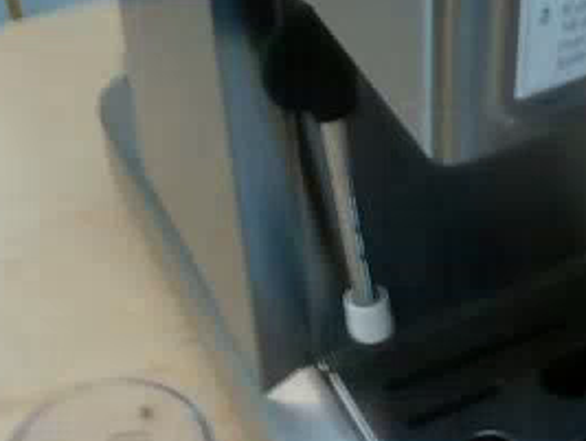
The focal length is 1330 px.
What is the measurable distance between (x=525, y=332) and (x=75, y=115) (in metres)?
0.269

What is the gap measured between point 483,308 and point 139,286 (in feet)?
0.517

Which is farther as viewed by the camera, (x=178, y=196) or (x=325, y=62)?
(x=178, y=196)

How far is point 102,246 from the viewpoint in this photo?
549 mm

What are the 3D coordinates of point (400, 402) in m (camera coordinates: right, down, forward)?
(0.033, 0.056, 0.406)

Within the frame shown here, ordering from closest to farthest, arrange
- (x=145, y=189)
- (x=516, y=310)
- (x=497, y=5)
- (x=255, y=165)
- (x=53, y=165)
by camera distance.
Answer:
(x=497, y=5) → (x=255, y=165) → (x=516, y=310) → (x=145, y=189) → (x=53, y=165)

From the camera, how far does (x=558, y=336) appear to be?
42.2 centimetres

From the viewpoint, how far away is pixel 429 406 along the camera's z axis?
15.92 inches

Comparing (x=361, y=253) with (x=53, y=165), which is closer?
(x=361, y=253)

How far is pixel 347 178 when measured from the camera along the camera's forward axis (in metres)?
0.357

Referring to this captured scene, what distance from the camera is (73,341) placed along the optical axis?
1.680 feet

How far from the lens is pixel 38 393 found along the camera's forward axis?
0.494 metres

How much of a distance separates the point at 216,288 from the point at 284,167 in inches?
3.40

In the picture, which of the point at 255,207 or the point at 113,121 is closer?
the point at 255,207

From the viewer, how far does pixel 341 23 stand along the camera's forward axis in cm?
25.4

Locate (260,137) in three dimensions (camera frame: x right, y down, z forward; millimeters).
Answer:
(-9, -22, 363)

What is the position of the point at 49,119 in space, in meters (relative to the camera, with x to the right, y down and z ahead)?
(-0.110, -0.045, 0.613)

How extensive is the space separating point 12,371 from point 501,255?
19.4cm

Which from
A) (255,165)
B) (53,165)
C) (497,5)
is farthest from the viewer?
(53,165)

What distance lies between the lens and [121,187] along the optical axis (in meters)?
0.545

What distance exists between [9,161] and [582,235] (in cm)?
27.0

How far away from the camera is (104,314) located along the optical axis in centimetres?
52.1

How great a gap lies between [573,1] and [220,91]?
15.4 cm
